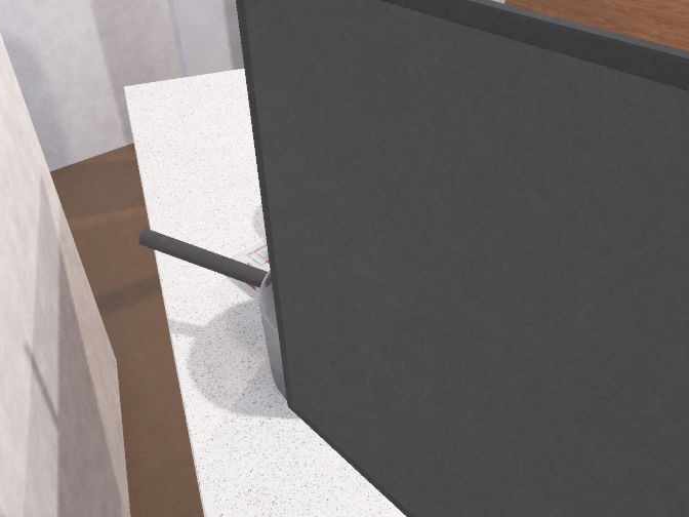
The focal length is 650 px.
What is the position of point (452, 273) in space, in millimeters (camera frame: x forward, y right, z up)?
(324, 54, -7)

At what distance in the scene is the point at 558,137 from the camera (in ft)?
0.795

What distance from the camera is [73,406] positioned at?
1.236 meters

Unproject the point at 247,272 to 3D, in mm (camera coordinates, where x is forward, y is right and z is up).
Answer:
(778, -116, -17)

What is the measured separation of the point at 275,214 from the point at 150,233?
0.412 meters

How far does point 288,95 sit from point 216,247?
67.6 centimetres

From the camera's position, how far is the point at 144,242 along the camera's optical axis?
31.54 inches

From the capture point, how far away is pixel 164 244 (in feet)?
2.608

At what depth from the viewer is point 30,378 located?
0.984m

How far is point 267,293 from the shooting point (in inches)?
30.66

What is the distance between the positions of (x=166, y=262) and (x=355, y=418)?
23.23 inches

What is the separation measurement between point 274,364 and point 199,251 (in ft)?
0.542

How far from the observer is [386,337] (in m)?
0.399

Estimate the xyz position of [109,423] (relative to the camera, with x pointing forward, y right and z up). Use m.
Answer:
(1.599, -0.576, -0.403)

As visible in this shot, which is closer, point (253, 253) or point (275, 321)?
point (275, 321)

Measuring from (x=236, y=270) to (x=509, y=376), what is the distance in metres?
0.503

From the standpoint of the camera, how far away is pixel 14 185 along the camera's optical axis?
1185 millimetres

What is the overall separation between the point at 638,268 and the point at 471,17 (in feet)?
0.374

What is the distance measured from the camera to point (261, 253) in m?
0.956

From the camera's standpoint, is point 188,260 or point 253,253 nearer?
point 188,260
